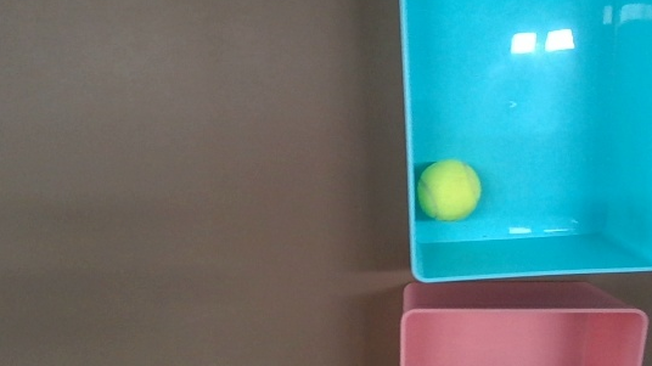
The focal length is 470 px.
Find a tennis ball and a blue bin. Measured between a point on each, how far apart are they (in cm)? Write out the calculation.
Tennis ball: at (450, 186), depth ≈ 48.2 cm
Blue bin: at (545, 34), depth ≈ 49.3 cm
Difference in the image plane ≈ 19.1 cm
Depth difference = 49.3 - 48.2 = 1.1 cm
Straight-line distance = √(difference in the image plane² + depth difference²) = √(19.1² + 1.1²) = 19.1 cm
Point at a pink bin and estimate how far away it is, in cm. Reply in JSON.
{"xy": [552, 350], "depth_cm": 57.2}
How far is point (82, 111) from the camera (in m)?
0.526
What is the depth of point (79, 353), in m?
0.595
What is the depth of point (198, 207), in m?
0.546
